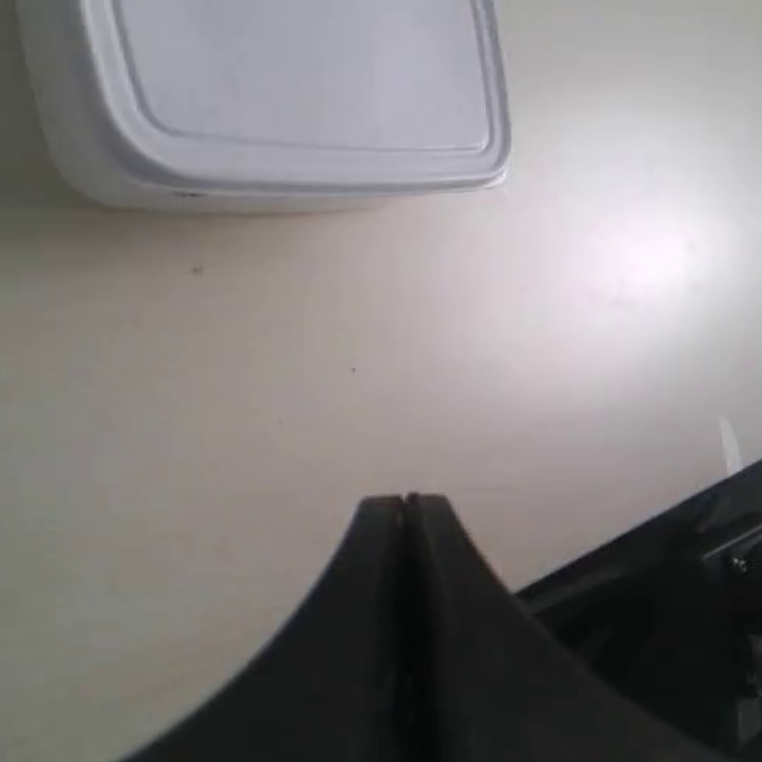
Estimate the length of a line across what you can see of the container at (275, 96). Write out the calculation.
Real size ≈ 18.8 cm
Opposite edges: (38, 106), (505, 106)
Size in the image = 505 - 38 = 467 px
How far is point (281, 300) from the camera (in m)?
0.334
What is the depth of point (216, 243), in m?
0.317
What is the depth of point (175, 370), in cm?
30.0
